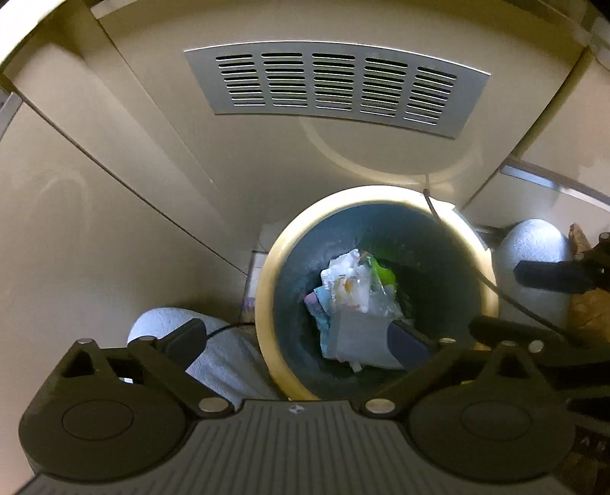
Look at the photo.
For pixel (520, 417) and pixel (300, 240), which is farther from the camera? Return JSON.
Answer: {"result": "pixel (300, 240)"}
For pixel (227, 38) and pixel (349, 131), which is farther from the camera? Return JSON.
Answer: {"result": "pixel (349, 131)"}
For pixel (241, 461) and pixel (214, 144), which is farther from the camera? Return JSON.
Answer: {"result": "pixel (214, 144)"}
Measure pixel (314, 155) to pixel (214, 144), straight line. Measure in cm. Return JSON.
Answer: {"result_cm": 12.4}
